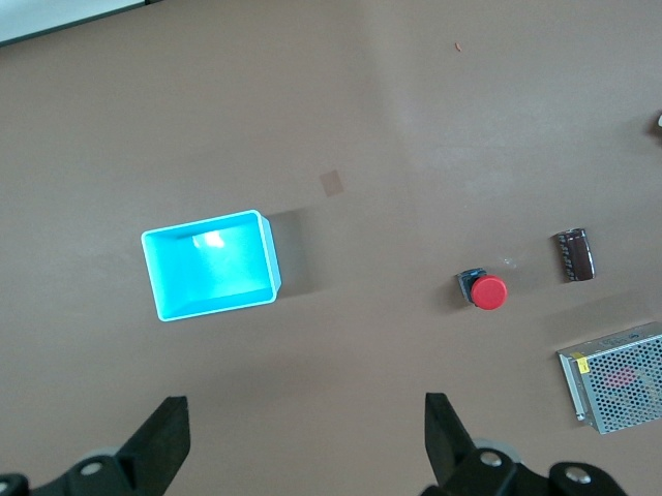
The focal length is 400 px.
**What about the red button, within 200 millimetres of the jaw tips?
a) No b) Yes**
a) No

